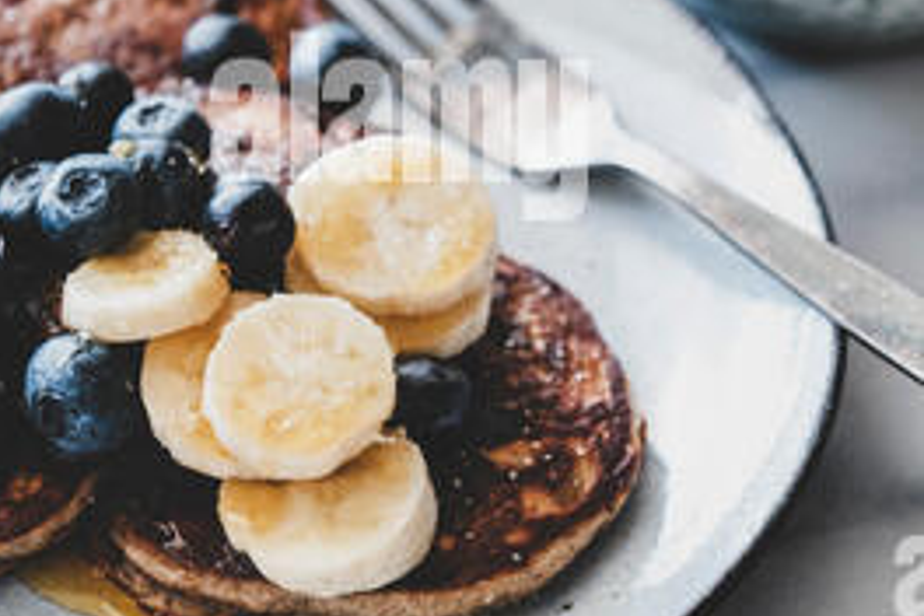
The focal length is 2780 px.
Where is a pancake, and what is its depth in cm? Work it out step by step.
Position in the image: (481, 491)
Opposite edges: (145, 603), (628, 407)
Apparent span = √((628 - 145)² + (603 - 407)²) = 521 px
Real span ≈ 7.7 cm
Depth = focal length · real span / apparent span = 2780 · 7.7 / 521 = 41.1 cm
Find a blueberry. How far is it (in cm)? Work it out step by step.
Position in the image: (85, 397)
Opposite edges: (50, 341), (117, 453)
Apparent span = √((117 - 50)² + (453 - 341)²) = 131 px
Real span ≈ 1.9 cm
Depth = focal length · real span / apparent span = 2780 · 1.9 / 131 = 40.3 cm
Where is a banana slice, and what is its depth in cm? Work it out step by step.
Position in the image: (337, 523)
Opposite edges: (232, 544), (435, 505)
Apparent span = √((435 - 232)² + (544 - 505)²) = 207 px
Real span ≈ 3.0 cm
Depth = focal length · real span / apparent span = 2780 · 3.0 / 207 = 40.3 cm
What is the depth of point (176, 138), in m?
0.433
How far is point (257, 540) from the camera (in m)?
0.396
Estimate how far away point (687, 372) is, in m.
0.442
